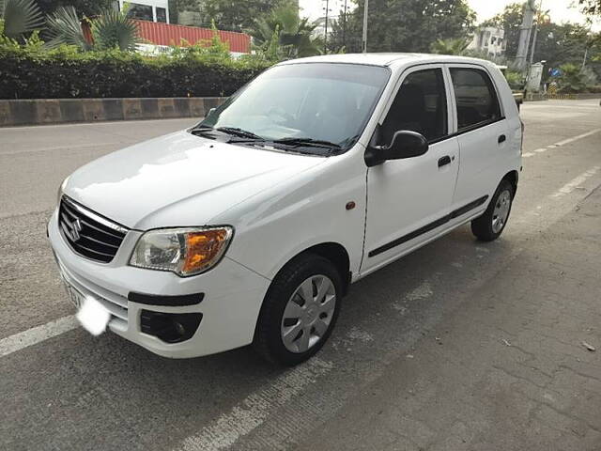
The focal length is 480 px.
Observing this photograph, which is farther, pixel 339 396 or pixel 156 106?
pixel 156 106

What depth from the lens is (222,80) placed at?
1510cm

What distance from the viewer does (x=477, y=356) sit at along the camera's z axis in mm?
2918

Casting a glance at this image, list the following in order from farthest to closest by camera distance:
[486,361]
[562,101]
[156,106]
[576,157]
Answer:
1. [562,101]
2. [156,106]
3. [576,157]
4. [486,361]

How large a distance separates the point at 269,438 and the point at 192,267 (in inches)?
34.7

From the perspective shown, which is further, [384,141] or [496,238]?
[496,238]

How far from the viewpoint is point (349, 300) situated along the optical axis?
11.8 feet

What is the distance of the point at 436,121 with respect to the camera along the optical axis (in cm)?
355

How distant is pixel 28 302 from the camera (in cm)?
330

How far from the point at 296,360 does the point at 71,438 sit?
3.82 feet

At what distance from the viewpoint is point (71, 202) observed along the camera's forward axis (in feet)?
8.48

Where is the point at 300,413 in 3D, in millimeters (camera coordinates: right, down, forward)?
(-2, 944, 2402)

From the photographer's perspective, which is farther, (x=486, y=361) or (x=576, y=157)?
(x=576, y=157)

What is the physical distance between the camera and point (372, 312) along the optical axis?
342cm

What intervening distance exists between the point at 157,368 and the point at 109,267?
74cm

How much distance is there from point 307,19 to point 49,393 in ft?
58.2

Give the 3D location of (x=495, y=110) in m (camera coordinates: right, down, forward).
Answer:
(1.78, -1.05, 4.38)

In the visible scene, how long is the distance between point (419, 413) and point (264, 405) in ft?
2.58

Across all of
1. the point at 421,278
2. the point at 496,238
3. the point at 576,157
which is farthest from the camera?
the point at 576,157

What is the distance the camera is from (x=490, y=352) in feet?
9.72

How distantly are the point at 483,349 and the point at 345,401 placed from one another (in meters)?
1.05

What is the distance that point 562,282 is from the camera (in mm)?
4008

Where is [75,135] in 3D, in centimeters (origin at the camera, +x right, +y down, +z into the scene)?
(-461, -184, 983)
